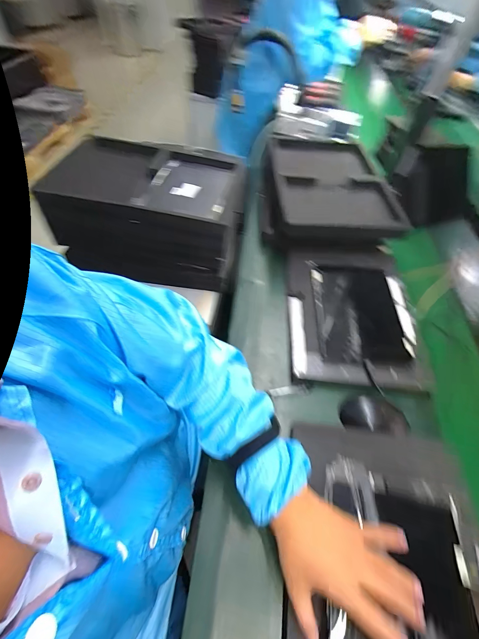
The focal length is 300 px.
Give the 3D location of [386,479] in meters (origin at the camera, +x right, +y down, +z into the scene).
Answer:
(0.217, 0.235, 0.439)

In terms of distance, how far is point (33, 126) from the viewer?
183.1 centimetres

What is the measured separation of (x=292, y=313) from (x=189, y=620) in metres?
0.494

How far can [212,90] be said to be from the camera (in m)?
1.559

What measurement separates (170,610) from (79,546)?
40.3 cm

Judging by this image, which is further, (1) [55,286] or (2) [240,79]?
(2) [240,79]

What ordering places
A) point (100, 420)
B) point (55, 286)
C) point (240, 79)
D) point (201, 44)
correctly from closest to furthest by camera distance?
1. point (55, 286)
2. point (100, 420)
3. point (240, 79)
4. point (201, 44)

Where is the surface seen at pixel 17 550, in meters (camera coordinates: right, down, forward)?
(-0.150, 0.157, 0.202)

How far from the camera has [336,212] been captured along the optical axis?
2.520 feet

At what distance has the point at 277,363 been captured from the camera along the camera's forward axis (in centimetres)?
56.7

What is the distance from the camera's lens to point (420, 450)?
0.466m

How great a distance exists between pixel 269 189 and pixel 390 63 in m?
1.498

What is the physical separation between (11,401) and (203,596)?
15.48 inches

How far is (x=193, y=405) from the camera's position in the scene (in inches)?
14.65

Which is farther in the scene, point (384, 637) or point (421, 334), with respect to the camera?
point (421, 334)

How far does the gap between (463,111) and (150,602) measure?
6.658ft

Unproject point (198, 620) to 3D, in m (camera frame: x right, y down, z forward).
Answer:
(-0.052, 0.385, 0.381)

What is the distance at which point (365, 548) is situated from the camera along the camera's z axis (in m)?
0.347

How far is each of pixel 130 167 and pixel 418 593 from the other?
3.037 ft

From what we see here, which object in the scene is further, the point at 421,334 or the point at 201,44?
the point at 201,44

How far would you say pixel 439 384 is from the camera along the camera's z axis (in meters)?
0.656

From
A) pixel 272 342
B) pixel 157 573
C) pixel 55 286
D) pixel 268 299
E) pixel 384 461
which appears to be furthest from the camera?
pixel 268 299

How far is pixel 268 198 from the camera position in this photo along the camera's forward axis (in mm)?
841
